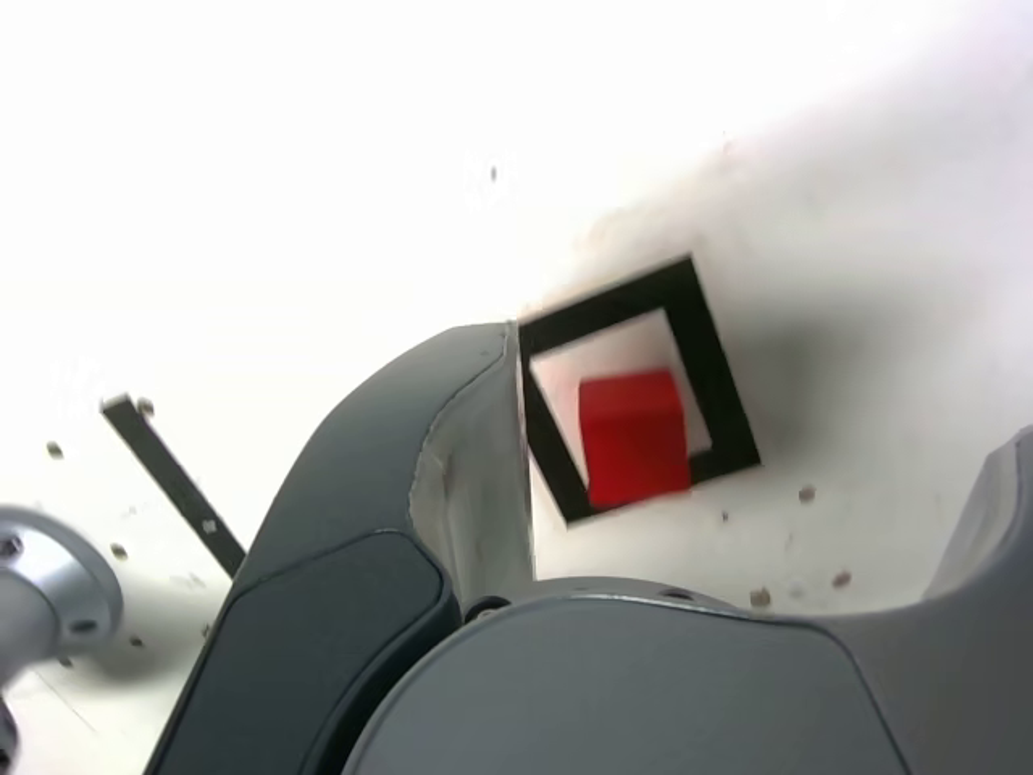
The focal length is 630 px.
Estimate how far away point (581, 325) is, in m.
0.269
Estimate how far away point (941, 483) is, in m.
0.284
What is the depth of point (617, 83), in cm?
22.9
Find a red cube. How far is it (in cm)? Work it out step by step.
Location: (630, 412)
Edge pixels: (626, 374), (642, 499)
Apparent size = √((642 - 626)² + (499 - 374)²) = 126 px
Physical size ≈ 5.3 cm
Depth = focal length × physical size / apparent size = 630 × 5.3 / 126 = 26.5 cm
